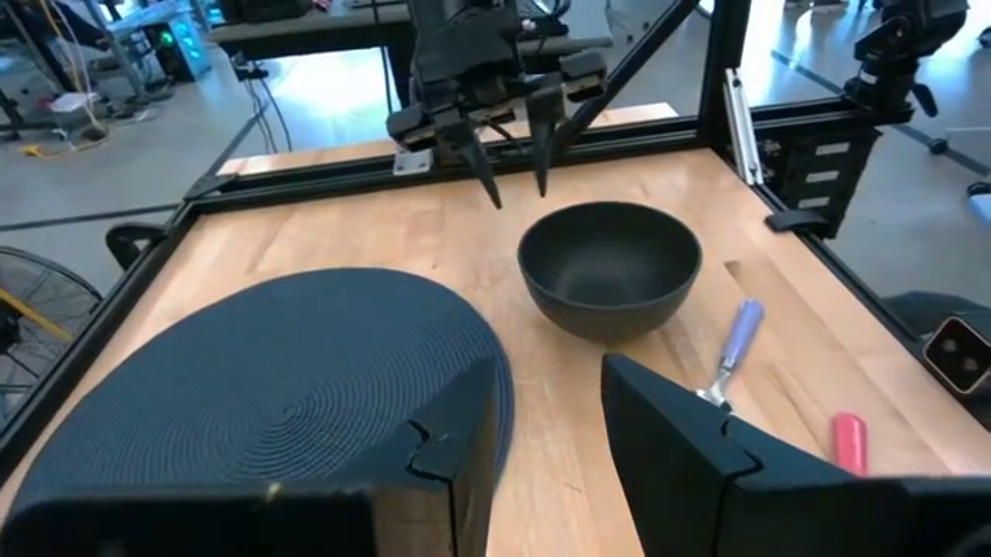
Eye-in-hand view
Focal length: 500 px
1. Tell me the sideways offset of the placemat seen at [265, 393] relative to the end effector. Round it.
21 cm to the left
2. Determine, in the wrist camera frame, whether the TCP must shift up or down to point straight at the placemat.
down
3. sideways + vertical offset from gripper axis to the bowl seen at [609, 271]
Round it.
9 cm to the right; 9 cm down
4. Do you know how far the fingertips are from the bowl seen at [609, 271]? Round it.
37 cm
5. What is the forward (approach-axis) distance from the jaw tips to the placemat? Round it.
26 cm
